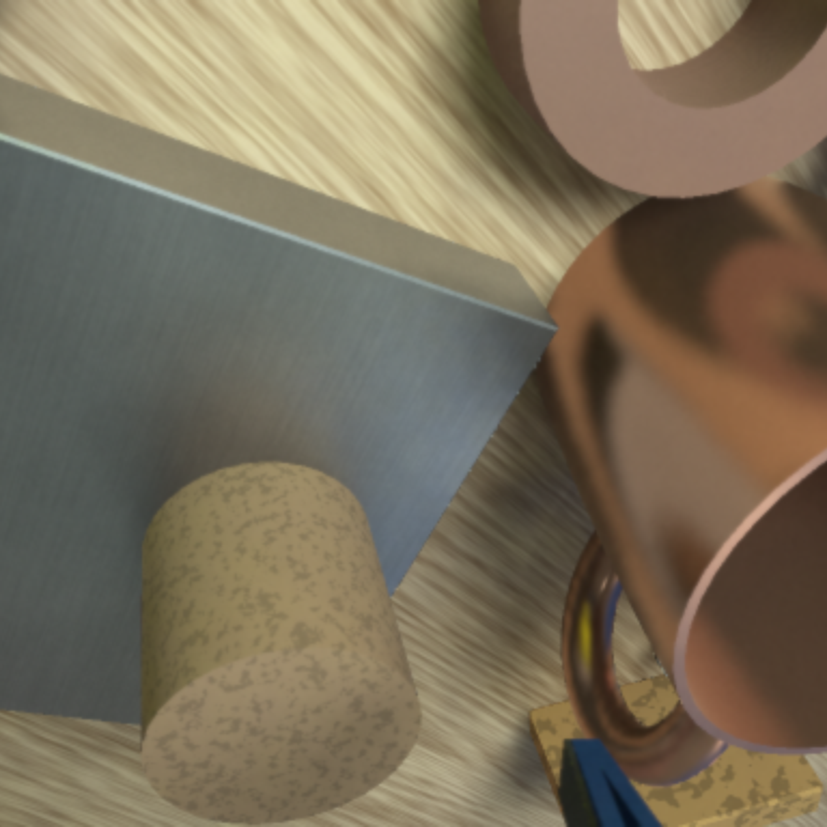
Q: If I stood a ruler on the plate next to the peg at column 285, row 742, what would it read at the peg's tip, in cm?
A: 3.8
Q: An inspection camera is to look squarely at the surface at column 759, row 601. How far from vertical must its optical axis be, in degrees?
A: 86
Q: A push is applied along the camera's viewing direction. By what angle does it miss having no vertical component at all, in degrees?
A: 52
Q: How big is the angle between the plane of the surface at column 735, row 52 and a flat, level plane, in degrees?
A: 90
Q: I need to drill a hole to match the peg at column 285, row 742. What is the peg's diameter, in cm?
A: 3.8
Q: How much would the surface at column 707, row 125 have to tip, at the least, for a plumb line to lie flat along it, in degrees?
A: 90
